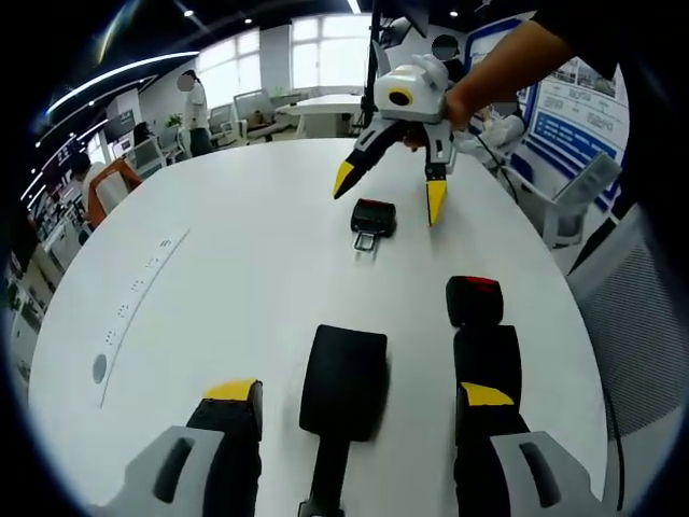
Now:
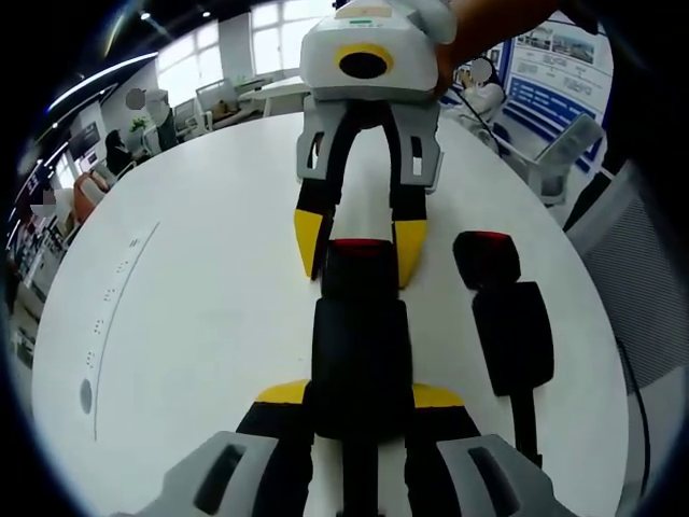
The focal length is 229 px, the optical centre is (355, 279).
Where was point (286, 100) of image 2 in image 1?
[320, 118]
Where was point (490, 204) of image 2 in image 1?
[493, 246]
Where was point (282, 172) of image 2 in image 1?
[306, 200]
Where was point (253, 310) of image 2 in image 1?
[267, 321]
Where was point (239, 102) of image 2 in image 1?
[274, 114]
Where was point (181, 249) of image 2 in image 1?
[209, 258]
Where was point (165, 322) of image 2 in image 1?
[188, 319]
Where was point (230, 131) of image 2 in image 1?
[266, 147]
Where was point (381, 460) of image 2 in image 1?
[351, 458]
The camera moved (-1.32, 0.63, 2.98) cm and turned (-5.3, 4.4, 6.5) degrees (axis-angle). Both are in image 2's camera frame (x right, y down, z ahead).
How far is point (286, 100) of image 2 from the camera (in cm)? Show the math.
Match in image 1: (320, 118)
Lens distortion: too large to triangulate
Estimated depth ≈ 170.9 cm
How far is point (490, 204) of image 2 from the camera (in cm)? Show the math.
Match in image 1: (493, 246)
Lens distortion: too large to triangulate
Estimated depth ≈ 23.7 cm
